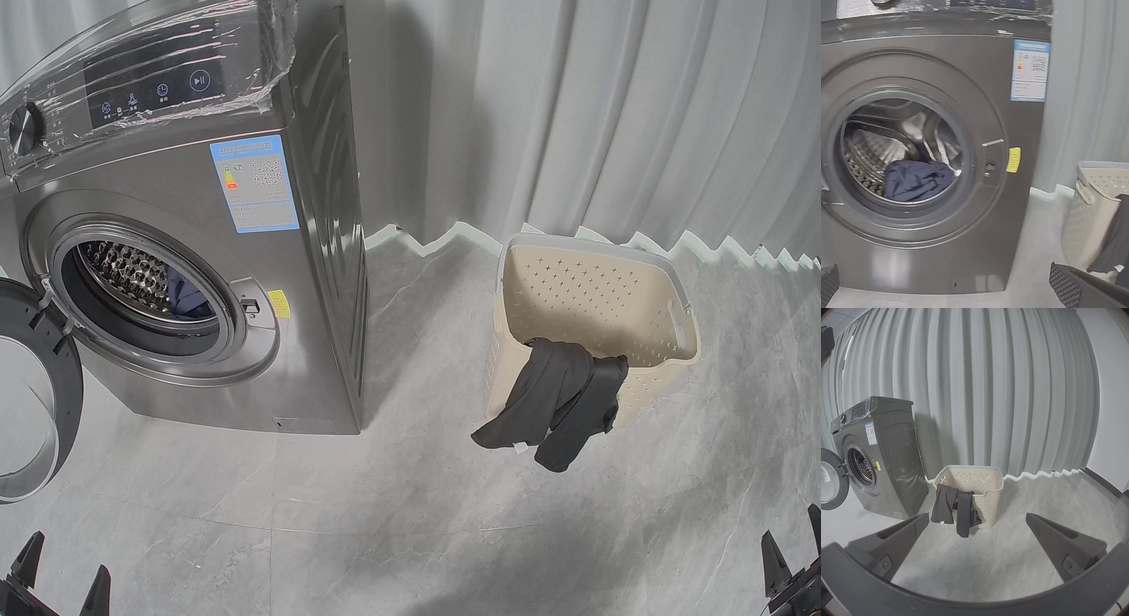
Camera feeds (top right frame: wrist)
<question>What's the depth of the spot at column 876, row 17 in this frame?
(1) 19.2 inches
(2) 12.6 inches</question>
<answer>(2)</answer>
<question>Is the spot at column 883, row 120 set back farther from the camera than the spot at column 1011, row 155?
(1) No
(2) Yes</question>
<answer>(2)</answer>
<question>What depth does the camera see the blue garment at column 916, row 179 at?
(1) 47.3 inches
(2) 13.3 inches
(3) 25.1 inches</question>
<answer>(3)</answer>
